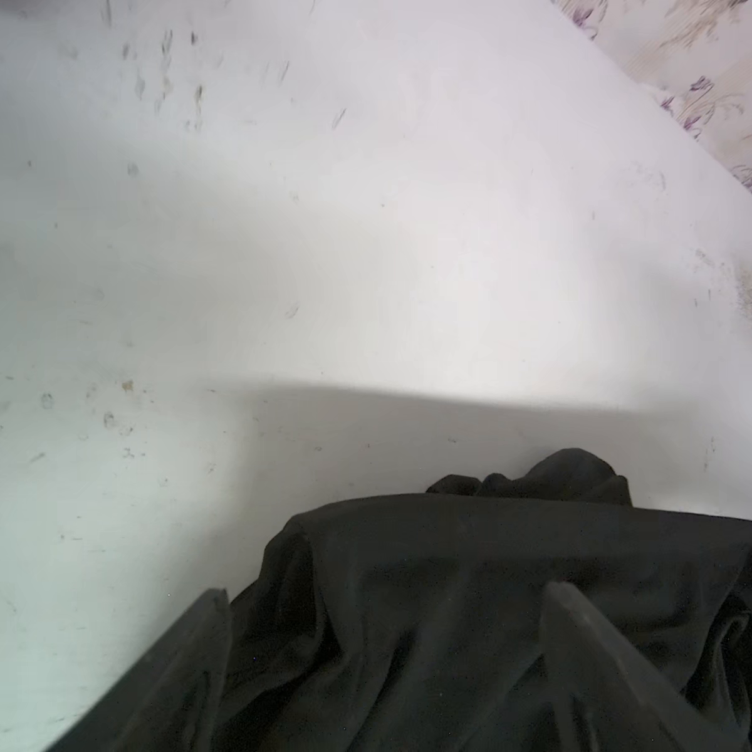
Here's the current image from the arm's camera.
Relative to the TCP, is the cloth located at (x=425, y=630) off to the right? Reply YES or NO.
YES
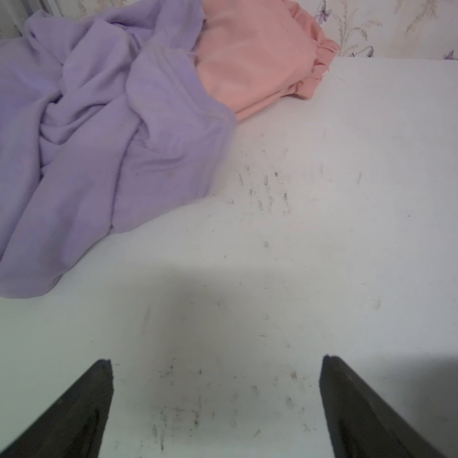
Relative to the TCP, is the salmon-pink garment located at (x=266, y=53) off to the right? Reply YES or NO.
YES
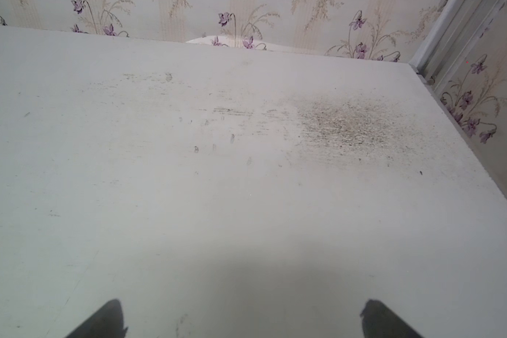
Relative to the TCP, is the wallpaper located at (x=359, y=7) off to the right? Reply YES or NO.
YES
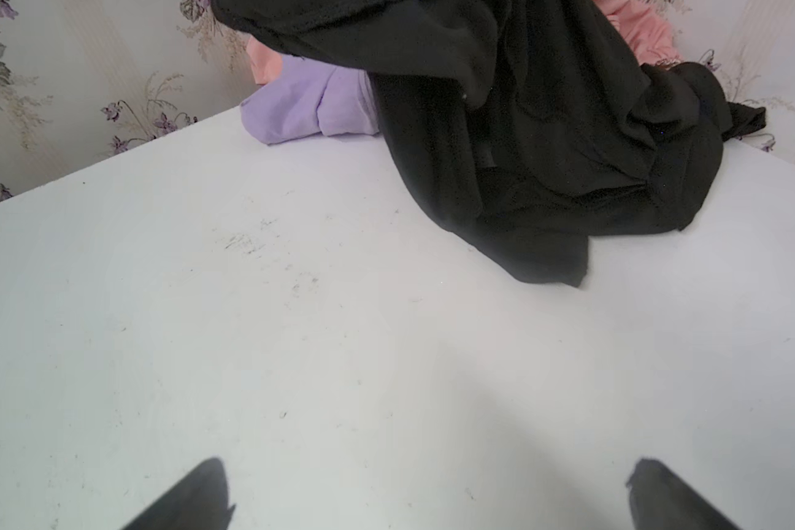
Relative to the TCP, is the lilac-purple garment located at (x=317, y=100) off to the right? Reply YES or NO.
NO
